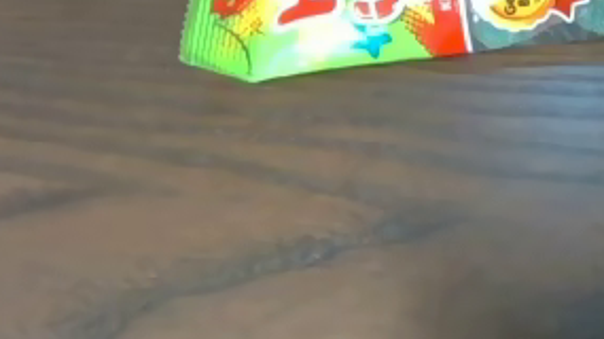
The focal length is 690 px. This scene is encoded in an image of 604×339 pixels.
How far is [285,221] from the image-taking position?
0.206 metres

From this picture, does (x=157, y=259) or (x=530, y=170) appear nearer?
(x=530, y=170)

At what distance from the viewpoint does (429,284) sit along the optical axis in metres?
0.183

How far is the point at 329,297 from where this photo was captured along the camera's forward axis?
7.51 inches

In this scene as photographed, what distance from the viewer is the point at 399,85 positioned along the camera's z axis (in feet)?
0.698

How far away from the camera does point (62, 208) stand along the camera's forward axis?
0.766ft

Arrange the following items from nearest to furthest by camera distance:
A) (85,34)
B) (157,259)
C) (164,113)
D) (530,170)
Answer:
(530,170) → (157,259) → (164,113) → (85,34)

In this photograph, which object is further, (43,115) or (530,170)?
(43,115)

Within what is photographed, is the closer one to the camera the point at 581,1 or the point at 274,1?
the point at 581,1

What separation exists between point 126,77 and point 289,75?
2.37 inches

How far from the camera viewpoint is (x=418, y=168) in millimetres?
199

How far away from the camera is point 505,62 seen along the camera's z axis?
0.204 m

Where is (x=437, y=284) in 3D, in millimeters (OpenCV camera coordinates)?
(37, 31, 182)

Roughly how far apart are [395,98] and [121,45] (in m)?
0.103

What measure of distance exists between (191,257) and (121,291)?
0.022 metres

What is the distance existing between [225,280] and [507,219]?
3.22 inches

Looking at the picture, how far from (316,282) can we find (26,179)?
0.107 metres

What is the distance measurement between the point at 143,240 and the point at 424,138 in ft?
0.293

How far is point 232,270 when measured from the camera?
0.204 metres

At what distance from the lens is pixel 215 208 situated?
21.5 centimetres

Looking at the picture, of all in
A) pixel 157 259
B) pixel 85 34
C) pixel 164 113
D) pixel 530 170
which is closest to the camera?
pixel 530 170

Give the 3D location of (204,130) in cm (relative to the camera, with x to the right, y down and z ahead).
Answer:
(-2.9, -1.2, 22.9)

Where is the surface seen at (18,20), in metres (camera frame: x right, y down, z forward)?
(-0.101, -0.055, 0.278)
